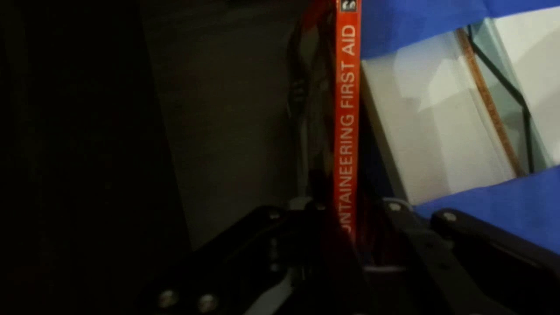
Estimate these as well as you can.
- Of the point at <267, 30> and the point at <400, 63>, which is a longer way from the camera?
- Looks like the point at <267, 30>.
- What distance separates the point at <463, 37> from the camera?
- It's 16.4 cm away.
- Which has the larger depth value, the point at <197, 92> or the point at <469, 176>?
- I'd go with the point at <197, 92>.
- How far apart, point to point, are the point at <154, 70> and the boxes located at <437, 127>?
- Around 32.9 cm.
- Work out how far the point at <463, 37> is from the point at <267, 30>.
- Best guess: 28.5 cm.
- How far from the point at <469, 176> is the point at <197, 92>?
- It comes to 31.1 cm.
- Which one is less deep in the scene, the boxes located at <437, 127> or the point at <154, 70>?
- The boxes located at <437, 127>, by the look of it.
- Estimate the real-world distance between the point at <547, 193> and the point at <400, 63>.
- That's roughly 8.8 cm.
